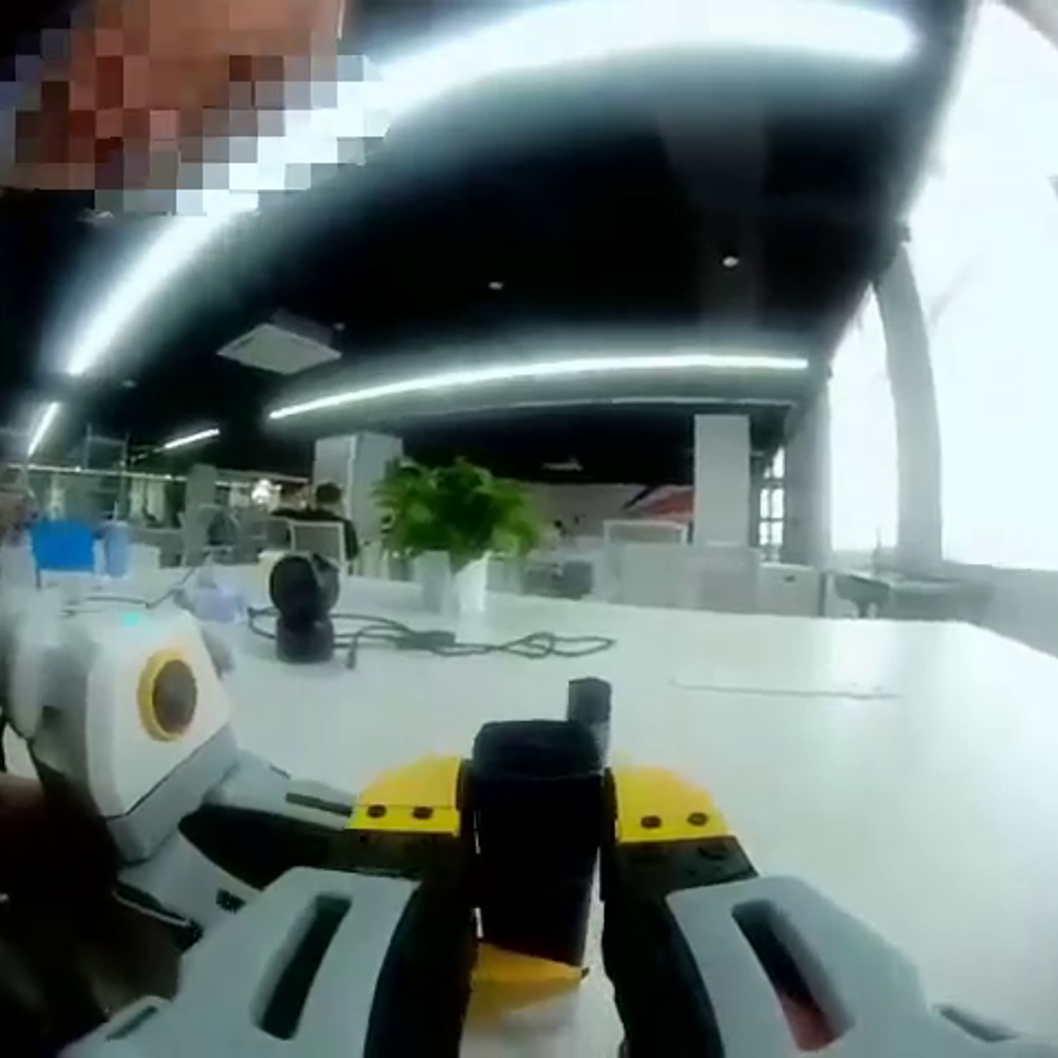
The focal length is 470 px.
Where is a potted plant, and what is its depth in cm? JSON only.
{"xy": [448, 516], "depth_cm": 86.6}
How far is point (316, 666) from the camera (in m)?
0.50
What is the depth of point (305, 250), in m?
2.23
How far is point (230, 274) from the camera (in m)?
2.26
